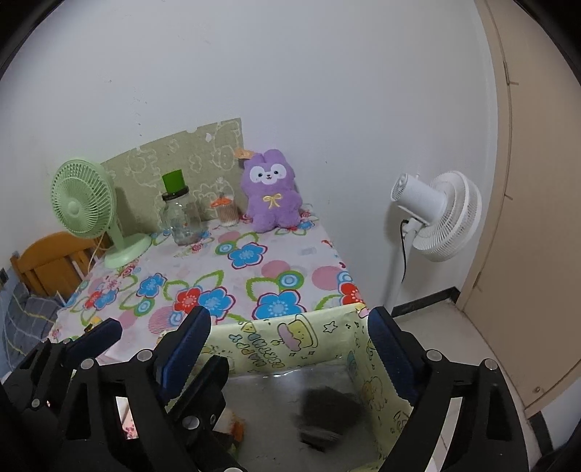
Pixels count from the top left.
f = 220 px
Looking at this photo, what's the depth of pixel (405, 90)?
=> around 50.2 centimeters
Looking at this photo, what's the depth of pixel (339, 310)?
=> around 18.7 centimeters
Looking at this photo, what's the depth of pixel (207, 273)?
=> around 42.1 centimeters
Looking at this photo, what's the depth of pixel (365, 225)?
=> around 74.1 centimeters
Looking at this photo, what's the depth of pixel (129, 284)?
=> around 41.5 centimeters
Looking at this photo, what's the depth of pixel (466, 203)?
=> around 42.4 centimeters
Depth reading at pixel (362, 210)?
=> around 70.9 centimeters
